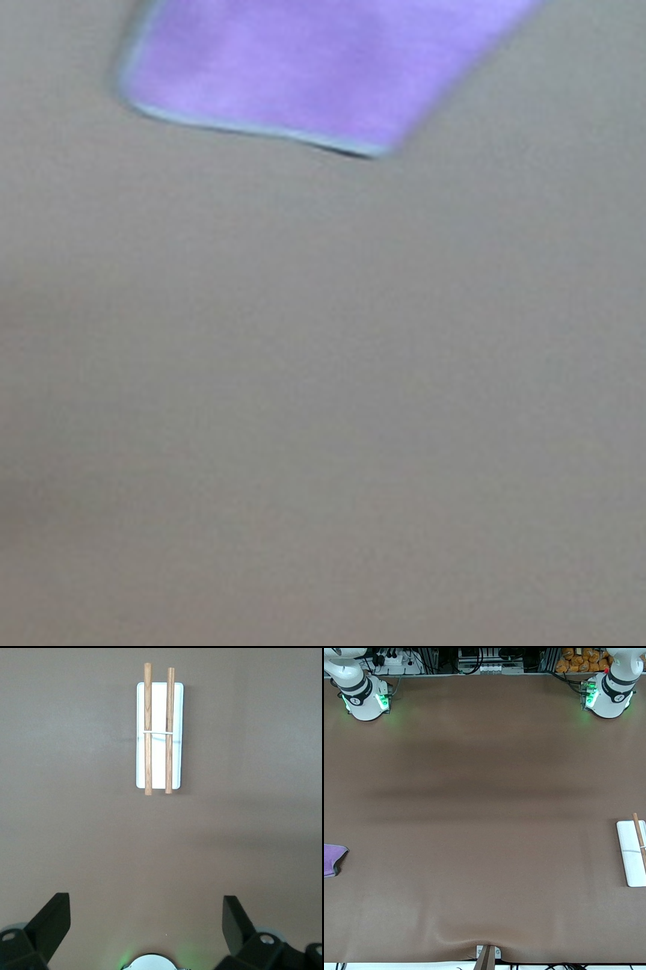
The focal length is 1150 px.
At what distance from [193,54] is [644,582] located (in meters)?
0.382

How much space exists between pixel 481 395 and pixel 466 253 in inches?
3.04

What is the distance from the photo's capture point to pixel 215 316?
60.9cm

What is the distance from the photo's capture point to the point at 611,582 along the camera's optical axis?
0.670 meters

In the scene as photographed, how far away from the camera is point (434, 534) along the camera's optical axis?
25.51 inches

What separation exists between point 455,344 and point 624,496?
5.14 inches

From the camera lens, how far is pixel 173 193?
0.597m

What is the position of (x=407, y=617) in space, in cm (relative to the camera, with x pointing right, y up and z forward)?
(4.7, -16.7, 65.3)

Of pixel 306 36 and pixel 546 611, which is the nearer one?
pixel 306 36

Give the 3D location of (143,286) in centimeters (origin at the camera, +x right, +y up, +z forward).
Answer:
(-9.4, 1.9, 60.0)

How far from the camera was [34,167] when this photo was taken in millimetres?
582

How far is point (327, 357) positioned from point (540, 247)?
124 mm

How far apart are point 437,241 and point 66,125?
201 millimetres

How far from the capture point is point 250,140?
0.600 meters

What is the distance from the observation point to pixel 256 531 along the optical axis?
63.1cm

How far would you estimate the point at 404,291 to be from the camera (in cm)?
62.5

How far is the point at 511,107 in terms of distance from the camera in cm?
62.0

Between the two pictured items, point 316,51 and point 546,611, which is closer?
point 316,51

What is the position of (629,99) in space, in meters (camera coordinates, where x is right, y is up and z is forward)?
(0.152, 0.112, 0.630)

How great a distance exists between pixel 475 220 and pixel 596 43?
0.105 m
